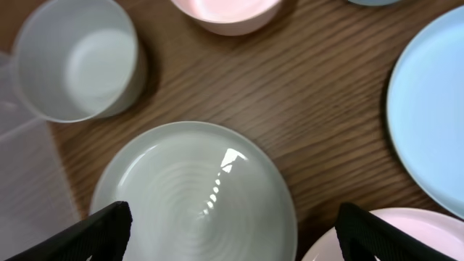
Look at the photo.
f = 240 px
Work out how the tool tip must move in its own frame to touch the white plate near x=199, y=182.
Left by 3.0 cm, down by 6.9 cm, forward by 11.2 cm.
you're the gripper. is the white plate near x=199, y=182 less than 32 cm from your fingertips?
Yes.
